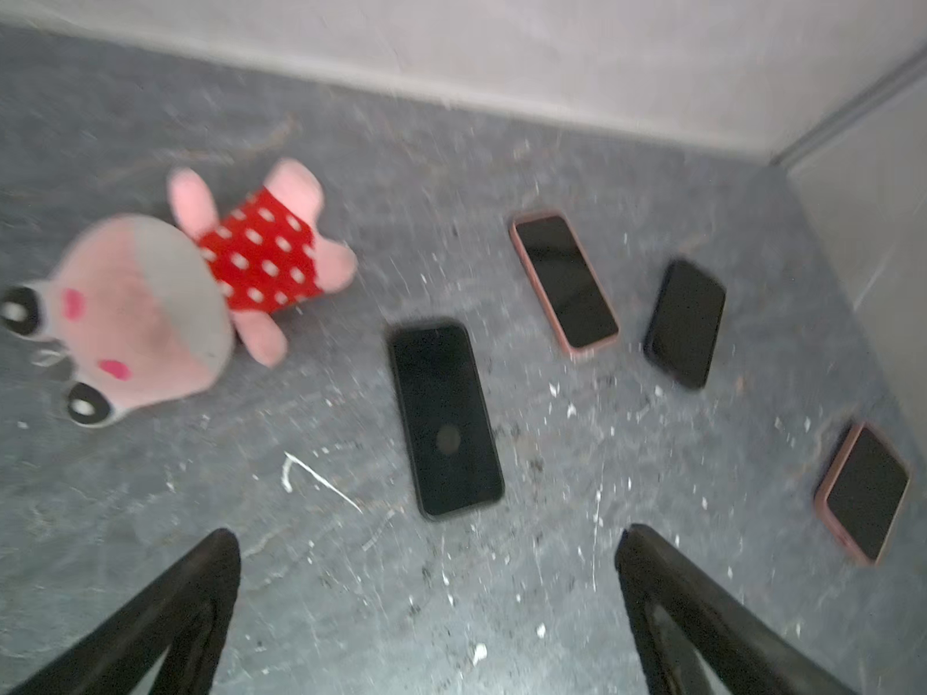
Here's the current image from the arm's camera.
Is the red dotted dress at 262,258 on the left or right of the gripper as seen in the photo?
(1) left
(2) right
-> (1)
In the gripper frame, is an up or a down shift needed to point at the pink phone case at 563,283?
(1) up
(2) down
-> (2)
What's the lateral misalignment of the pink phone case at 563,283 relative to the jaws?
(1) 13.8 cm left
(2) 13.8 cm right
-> (2)
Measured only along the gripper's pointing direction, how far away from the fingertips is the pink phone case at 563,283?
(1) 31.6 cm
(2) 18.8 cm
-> (1)
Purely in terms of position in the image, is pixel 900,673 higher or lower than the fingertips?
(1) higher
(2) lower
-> (2)
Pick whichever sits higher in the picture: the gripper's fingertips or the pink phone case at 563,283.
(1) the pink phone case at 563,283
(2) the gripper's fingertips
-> (1)
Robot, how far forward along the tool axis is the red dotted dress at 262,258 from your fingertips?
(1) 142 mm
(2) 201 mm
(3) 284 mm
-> (2)
